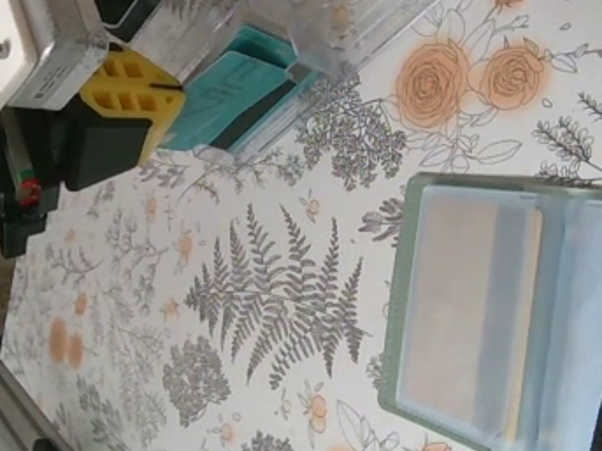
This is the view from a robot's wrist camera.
What's the camera depth reading for the surface at column 239, row 86?
about 14.3 inches
Is the surface at column 511, row 39 less than 20 inches from the camera?
yes
how far away is the surface at column 379, row 104 from the camera in this shot
about 13.1 inches
How far away does the surface at column 137, row 213 sit from the point where this was shot?
about 20.2 inches
